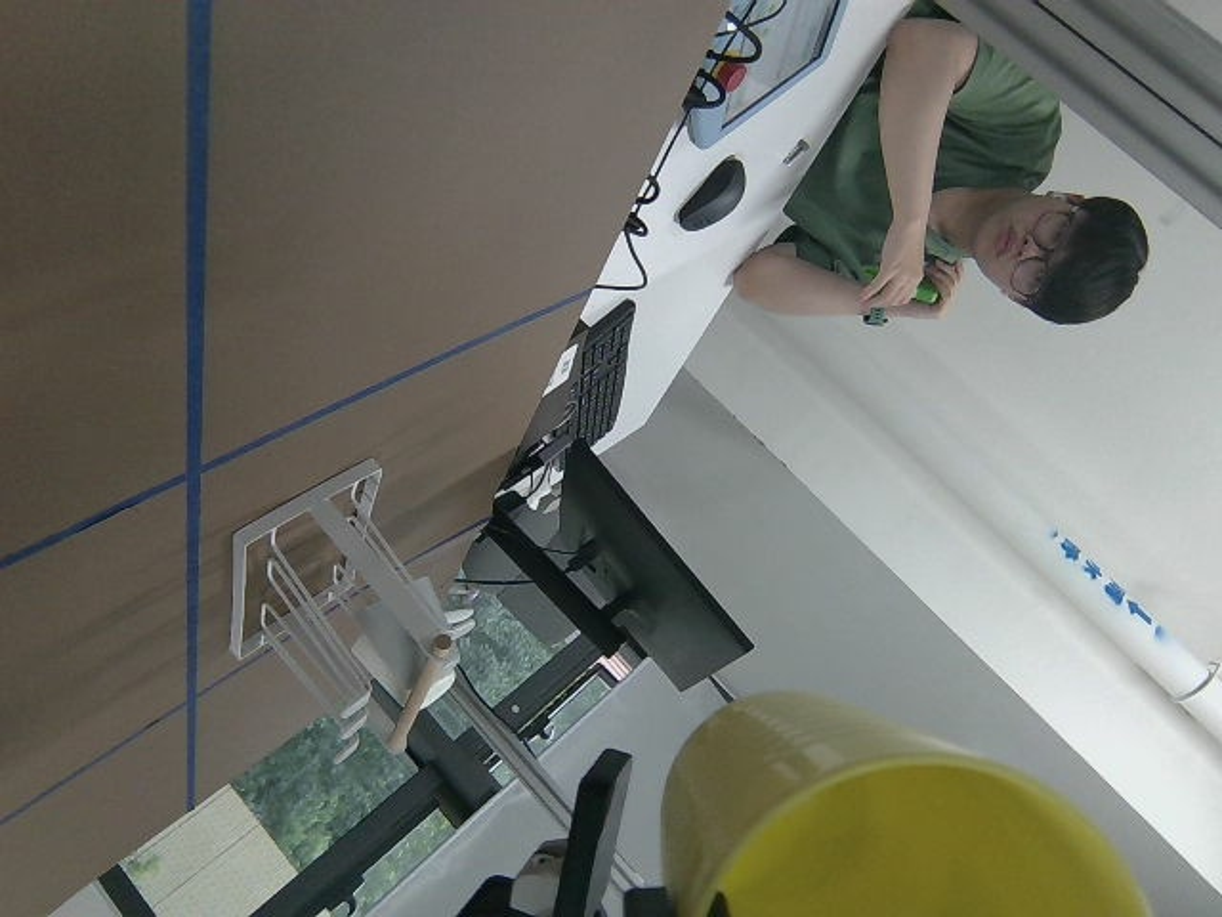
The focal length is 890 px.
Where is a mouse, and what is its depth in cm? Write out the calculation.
Pixel: (718, 191)
Opposite edges: (688, 230), (743, 167)
Apparent span = √((743 - 688)² + (230 - 167)²) = 84 px
Real span ≈ 10.2 cm
Distance from the camera = focal length × real span / apparent span = 890 × 10.2 / 84 = 108.1 cm
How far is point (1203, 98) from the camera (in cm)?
44.8
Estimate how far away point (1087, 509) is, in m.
2.63
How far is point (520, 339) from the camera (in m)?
0.80
